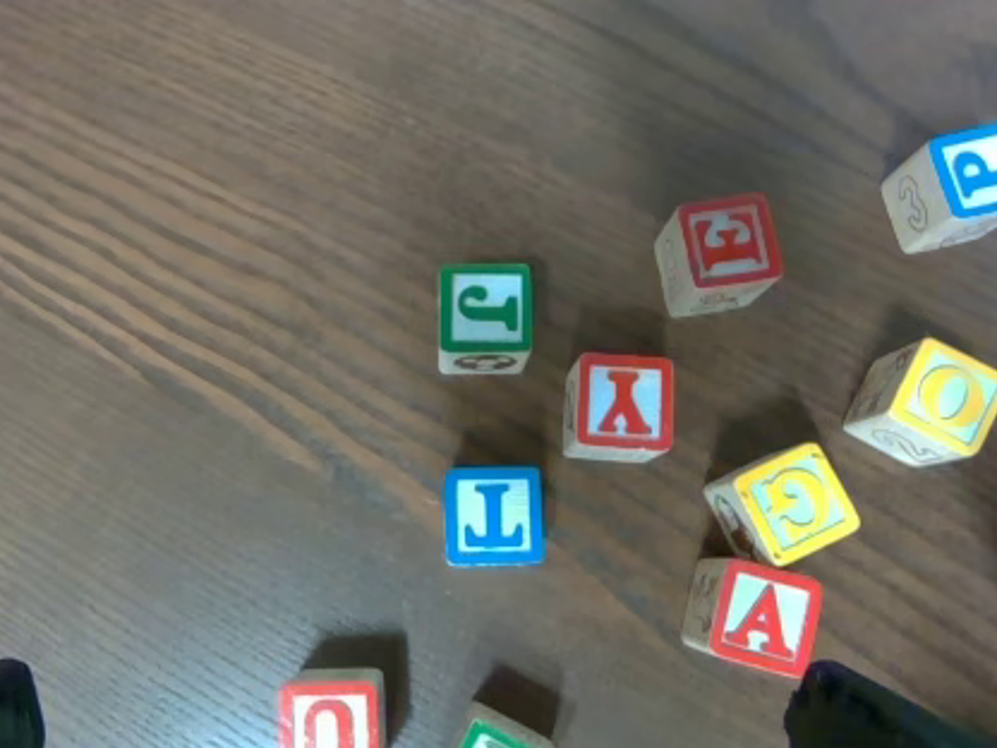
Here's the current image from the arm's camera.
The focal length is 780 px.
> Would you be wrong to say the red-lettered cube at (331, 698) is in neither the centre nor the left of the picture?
yes
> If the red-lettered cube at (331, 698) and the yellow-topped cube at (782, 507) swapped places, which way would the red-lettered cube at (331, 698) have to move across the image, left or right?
right
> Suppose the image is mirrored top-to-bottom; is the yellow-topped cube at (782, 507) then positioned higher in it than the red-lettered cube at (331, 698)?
no
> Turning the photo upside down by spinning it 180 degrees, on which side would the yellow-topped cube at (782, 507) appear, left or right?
left
